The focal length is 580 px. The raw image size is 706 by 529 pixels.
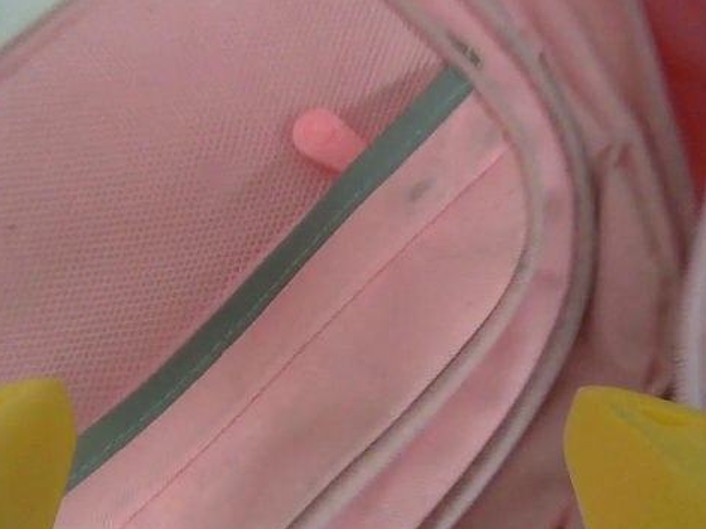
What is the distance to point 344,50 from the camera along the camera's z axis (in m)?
0.16

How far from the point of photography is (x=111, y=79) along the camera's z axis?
15.4 centimetres

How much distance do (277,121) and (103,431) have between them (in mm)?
90

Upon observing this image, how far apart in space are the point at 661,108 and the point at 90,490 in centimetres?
18.5

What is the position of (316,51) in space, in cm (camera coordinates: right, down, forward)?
(-1.0, -5.9, 15.7)

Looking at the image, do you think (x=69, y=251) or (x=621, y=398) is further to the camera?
(x=69, y=251)

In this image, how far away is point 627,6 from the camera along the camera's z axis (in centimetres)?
17.5

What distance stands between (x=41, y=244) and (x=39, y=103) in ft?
0.13

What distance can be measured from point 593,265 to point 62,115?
15.6cm

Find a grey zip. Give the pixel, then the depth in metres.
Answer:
[287, 266], 0.146 metres

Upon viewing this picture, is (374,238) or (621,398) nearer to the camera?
(621,398)

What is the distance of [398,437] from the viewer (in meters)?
0.15

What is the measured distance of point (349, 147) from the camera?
15.3 centimetres

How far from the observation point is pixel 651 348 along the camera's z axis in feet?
0.55

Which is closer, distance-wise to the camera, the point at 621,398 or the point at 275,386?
the point at 621,398

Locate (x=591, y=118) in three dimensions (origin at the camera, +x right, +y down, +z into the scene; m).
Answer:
(0.072, -0.044, 0.179)

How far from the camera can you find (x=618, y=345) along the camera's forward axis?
170mm

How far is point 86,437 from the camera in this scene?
13.8 cm
